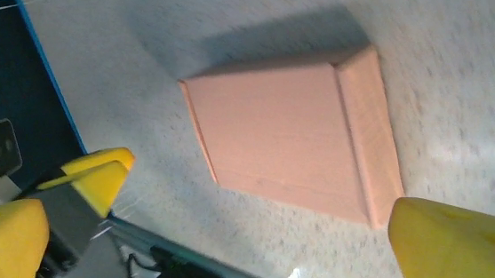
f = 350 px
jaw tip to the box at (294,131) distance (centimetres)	13.6
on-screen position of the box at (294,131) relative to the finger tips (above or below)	above
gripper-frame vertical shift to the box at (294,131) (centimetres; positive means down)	4.9
